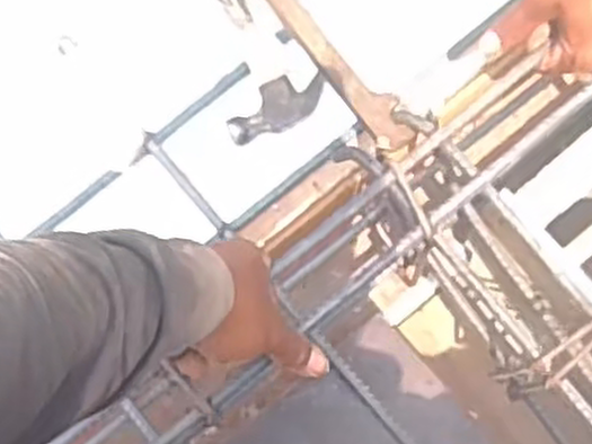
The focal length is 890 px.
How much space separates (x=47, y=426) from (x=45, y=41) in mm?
520

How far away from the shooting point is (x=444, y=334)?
816mm

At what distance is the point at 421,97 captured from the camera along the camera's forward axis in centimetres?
76.4

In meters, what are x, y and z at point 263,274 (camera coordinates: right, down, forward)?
(-0.020, 0.033, 0.542)

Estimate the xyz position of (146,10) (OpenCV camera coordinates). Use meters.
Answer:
(-0.132, -0.182, 0.805)

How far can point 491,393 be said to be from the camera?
805 millimetres

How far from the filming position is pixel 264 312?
529mm

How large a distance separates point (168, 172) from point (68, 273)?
392 millimetres

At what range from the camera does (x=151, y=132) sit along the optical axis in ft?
2.54

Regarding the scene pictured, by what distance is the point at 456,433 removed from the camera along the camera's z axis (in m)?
0.69

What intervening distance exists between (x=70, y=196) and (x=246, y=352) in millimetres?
307

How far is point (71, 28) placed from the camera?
0.81 m

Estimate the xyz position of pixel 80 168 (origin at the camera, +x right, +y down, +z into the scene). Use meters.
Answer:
(-0.184, -0.043, 0.768)

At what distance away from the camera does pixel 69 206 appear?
75.6 cm

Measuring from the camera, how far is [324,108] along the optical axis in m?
0.77

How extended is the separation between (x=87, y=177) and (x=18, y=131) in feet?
0.24
